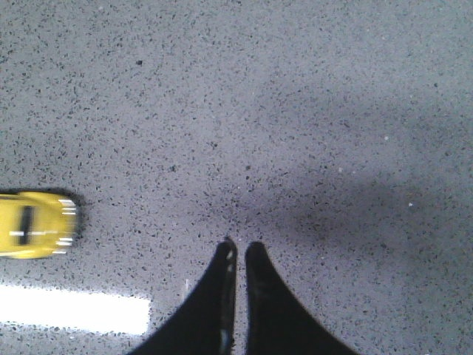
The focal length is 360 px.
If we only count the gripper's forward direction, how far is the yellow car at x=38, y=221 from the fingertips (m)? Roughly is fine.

~0.12 meters

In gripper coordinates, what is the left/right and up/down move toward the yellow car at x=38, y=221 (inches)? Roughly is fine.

5 inches to the left / 2 inches down

